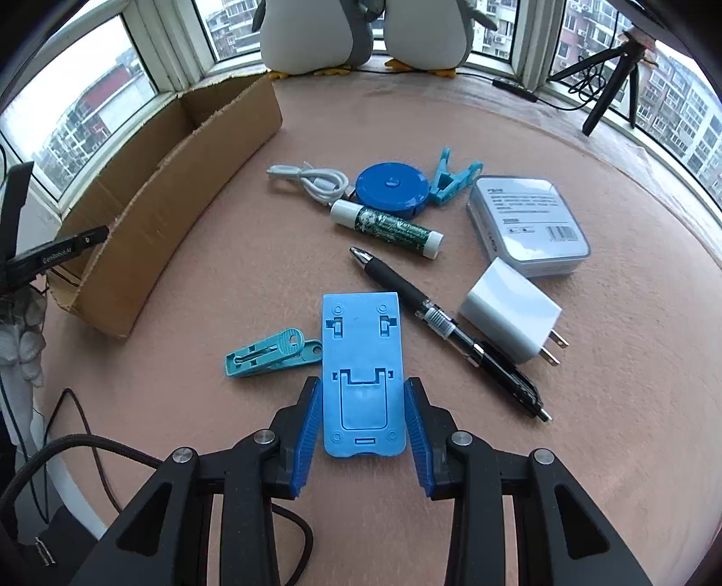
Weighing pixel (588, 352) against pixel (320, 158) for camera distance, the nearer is pixel (588, 352).
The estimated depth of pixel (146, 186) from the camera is 12.5 cm.
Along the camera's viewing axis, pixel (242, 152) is 19.9 cm out.
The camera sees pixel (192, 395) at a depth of 14.2 cm.
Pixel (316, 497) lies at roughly 11.8 cm from the camera.
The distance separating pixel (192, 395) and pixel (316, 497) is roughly 9.4 cm.
